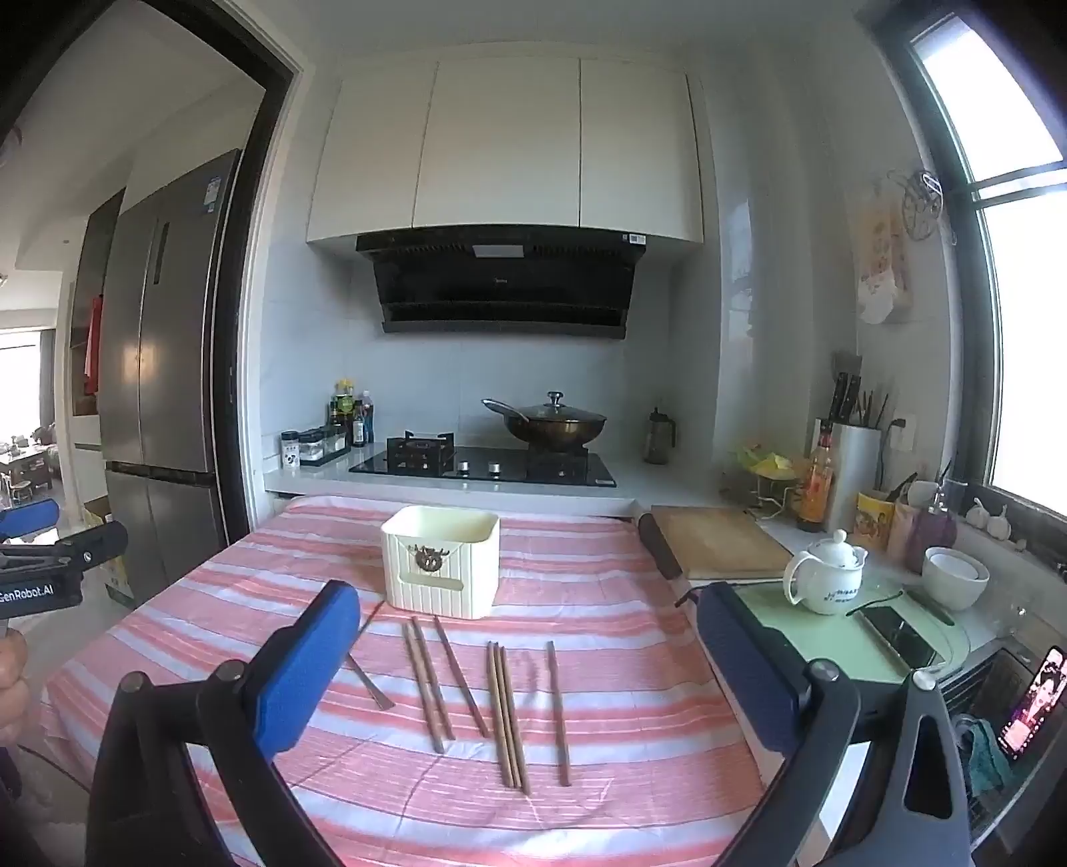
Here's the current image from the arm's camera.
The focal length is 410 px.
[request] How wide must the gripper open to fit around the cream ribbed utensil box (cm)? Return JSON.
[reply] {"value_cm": 16.7}
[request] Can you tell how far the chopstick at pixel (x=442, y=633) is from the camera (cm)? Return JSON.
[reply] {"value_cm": 51.8}
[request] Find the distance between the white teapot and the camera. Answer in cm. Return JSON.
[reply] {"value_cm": 40.7}
